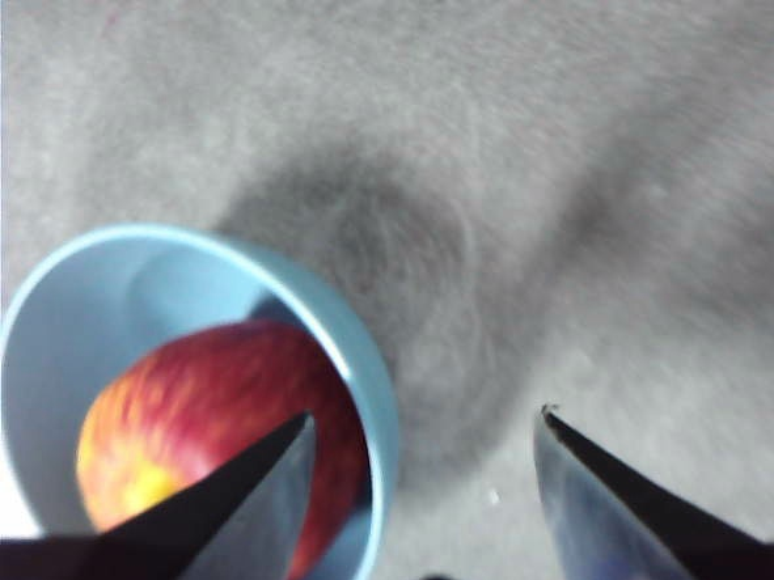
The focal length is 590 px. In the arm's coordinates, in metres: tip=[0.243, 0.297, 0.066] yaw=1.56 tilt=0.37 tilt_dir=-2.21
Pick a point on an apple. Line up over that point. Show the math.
Apple: pixel (197, 392)
Going straight down, the gripper lands at: (480, 369)
Error right in the image ≈ -0.057 m
Error up in the image ≈ 0.004 m
Image right, in the arm's axes = (cos(yaw), sin(yaw)) = (cos(1.56), sin(1.56)) = (0.011, 1.000)
Image up, in the arm's axes = (-sin(yaw), cos(yaw)) = (-1.000, 0.011)
Move = error right × image right + error up × image up = -0.057 × (0.011, 1.000) + 0.004 × (-1.000, 0.011) = (-0.005, -0.057) m
New position = tip + move = (0.243, 0.297) + (-0.005, -0.057) = (0.238, 0.240) m
Length of the move = √((-0.005)² + (-0.057)²) = 0.057 m
Already lined up (within 0.02 m)? 0.057 ≥ 0.02, so no
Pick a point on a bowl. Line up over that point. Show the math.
Bowl: pixel (79, 301)
Going straight down, the gripper lands at: (480, 369)
Error right in the image ≈ -0.116 m
Error up in the image ≈ 0.020 m
Image right, in the arm's axes = (cos(yaw), sin(yaw)) = (cos(1.56), sin(1.56)) = (0.011, 1.000)
Image up, in the arm's axes = (-sin(yaw), cos(yaw)) = (-1.000, 0.011)
Move = error right × image right + error up × image up = -0.116 × (0.011, 1.000) + 0.020 × (-1.000, 0.011) = (-0.021, -0.116) m
New position = tip + move = (0.243, 0.297) + (-0.021, -0.116) = (0.222, 0.181) m
Length of the move = √((-0.021)² + (-0.116)²) = 0.118 m
Already lined up (within 0.02 m)? 0.118 ≥ 0.02, so no
